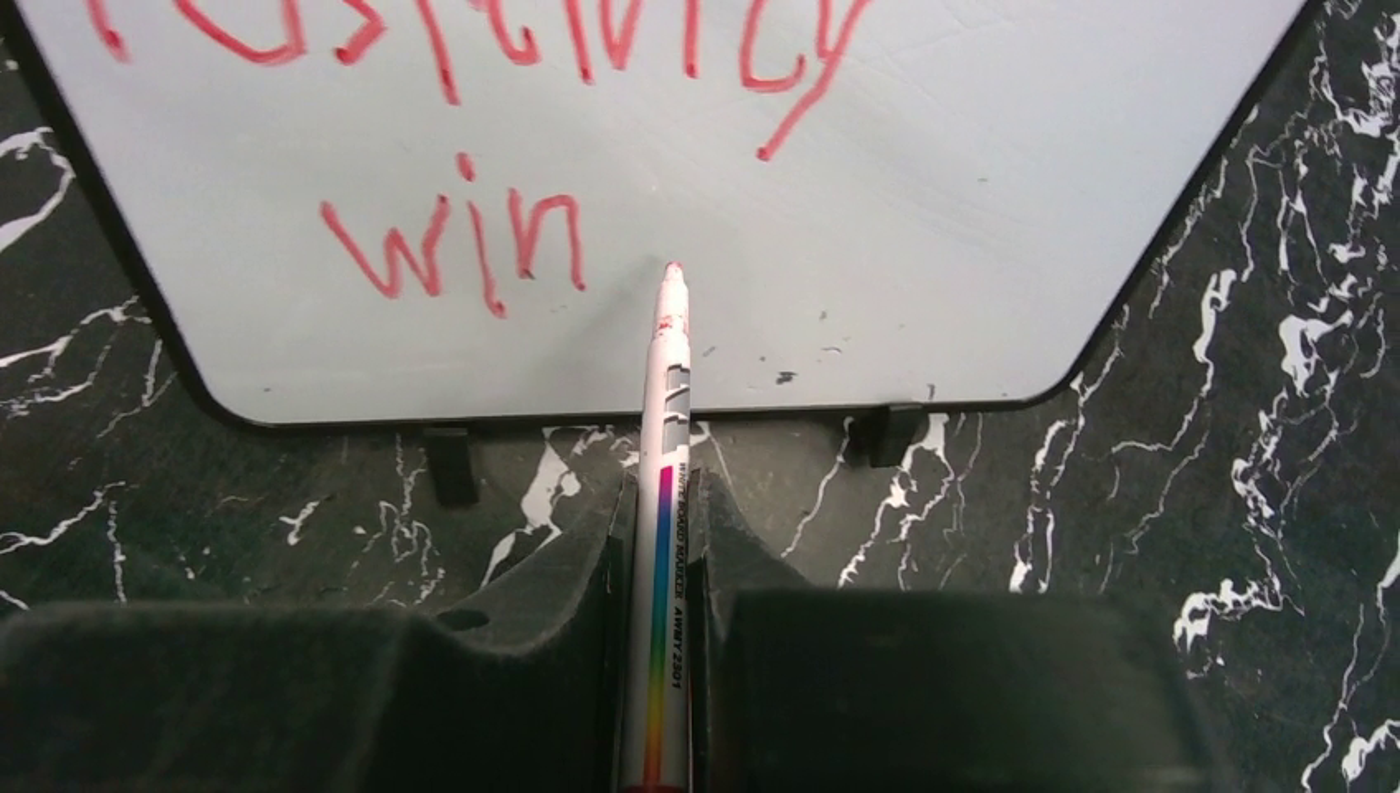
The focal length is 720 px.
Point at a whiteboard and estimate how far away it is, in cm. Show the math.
Pixel: (902, 166)
Edge pixels: (121, 212), (1168, 212)
Span in the image = 1168 - 121 = 1047 px
Actual span: about 28.6 cm
Depth = focal length * actual span / span in the image = 720 * 28.6 / 1047 = 19.7 cm
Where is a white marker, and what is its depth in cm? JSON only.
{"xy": [657, 669], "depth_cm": 10.9}
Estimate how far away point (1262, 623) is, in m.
0.33
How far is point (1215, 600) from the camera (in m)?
0.32
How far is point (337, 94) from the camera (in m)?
0.16
